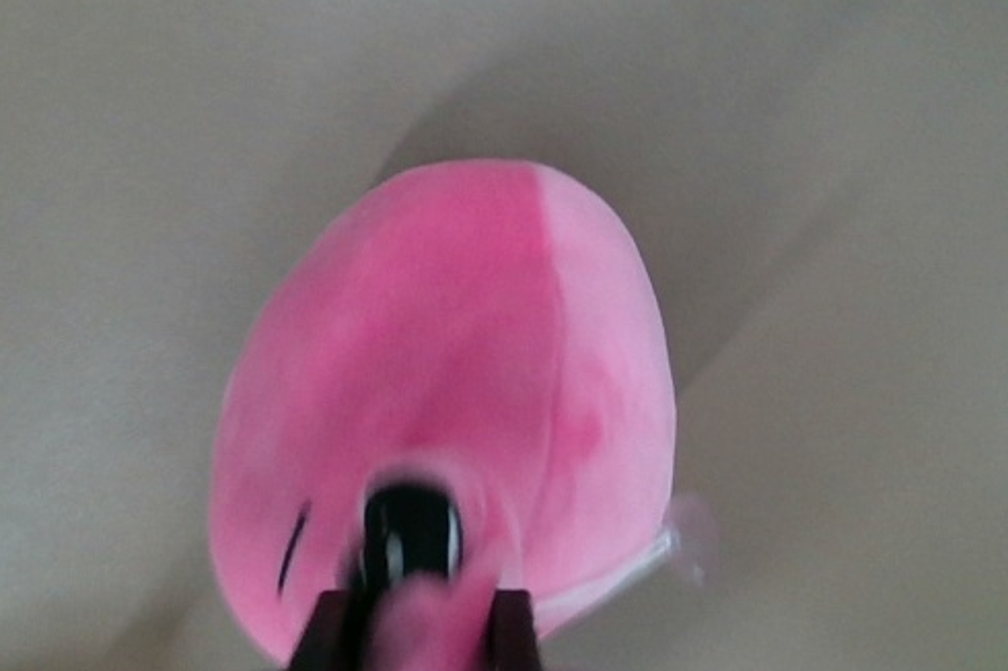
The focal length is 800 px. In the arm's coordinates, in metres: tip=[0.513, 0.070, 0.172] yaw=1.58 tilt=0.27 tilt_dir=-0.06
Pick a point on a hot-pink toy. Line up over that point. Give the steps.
Hot-pink toy: at (451, 416)
Where the gripper would land: (423, 632)
Error right in the picture ≈ 0.004 m
Error up in the picture ≈ 0.022 m
Picture right, in the arm's axes = (cos(yaw), sin(yaw)) = (cos(1.58), sin(1.58)) = (-0.009, 1.000)
Picture up, in the arm's axes = (-sin(yaw), cos(yaw)) = (-1.000, -0.009)
Move = error right * picture right + error up * picture up = 0.004 * (-0.009, 1.000) + 0.022 * (-1.000, -0.009) = (-0.022, 0.004) m
Target = tip + move = (0.513, 0.070) + (-0.022, 0.004) = (0.491, 0.074) m
Distance to move = sqrt((-0.022)^2 + 0.004^2) = 0.022 m
Lined up before moving (within 0.02 m)? 0.022 >= 0.02, so no
